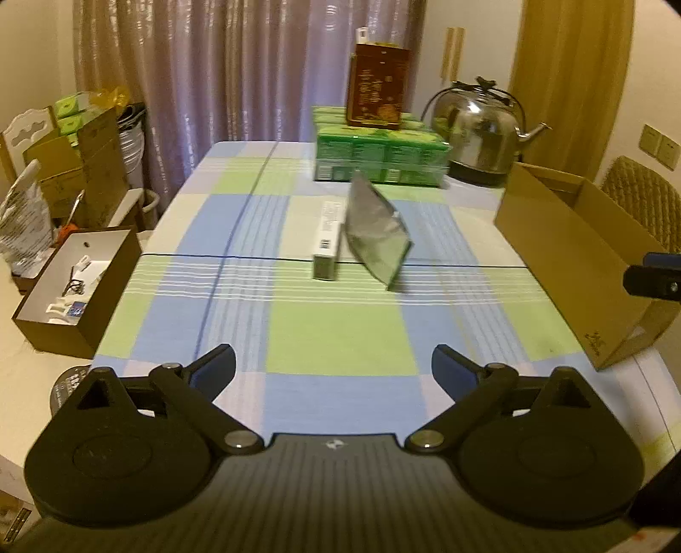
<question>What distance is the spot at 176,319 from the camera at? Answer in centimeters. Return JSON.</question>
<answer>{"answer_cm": 32}</answer>
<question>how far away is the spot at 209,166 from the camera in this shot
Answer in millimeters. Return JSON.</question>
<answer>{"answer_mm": 610}</answer>
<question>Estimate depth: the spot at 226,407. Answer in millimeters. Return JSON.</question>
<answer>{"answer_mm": 250}</answer>
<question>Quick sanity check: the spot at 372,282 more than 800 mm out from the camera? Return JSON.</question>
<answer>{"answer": false}</answer>
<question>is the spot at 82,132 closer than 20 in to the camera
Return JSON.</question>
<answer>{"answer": false}</answer>
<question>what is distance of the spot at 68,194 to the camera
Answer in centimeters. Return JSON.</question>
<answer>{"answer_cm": 77}</answer>
